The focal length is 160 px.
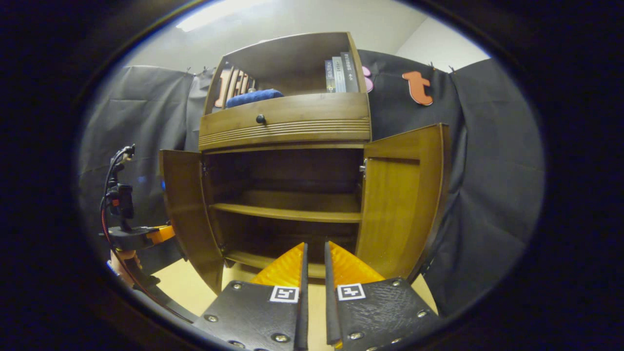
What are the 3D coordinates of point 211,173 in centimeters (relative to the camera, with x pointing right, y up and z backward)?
(-36.2, 2.4, -48.0)

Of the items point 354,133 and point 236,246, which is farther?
point 236,246

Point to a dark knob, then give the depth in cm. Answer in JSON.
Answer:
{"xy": [261, 119], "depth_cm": 36.5}

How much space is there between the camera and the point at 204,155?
436 millimetres

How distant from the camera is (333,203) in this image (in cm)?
54.0

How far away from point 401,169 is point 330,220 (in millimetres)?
286

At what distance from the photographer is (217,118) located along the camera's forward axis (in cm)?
40.3

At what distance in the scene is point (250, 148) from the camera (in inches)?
15.92

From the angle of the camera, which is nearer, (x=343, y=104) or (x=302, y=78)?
(x=343, y=104)

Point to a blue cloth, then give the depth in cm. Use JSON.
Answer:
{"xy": [253, 97], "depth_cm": 40.0}

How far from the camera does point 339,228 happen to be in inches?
29.20

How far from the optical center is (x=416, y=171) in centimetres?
13.8

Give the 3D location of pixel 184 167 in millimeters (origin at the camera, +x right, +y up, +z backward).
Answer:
(-387, 40, -358)

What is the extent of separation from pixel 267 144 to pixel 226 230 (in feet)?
1.449

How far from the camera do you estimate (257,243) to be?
0.637m

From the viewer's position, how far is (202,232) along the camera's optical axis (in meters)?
0.406

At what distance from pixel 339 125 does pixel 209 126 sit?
0.409 m

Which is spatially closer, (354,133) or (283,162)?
(354,133)

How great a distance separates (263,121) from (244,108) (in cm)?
9.4

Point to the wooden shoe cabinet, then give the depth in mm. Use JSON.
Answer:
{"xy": [285, 128], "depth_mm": 370}
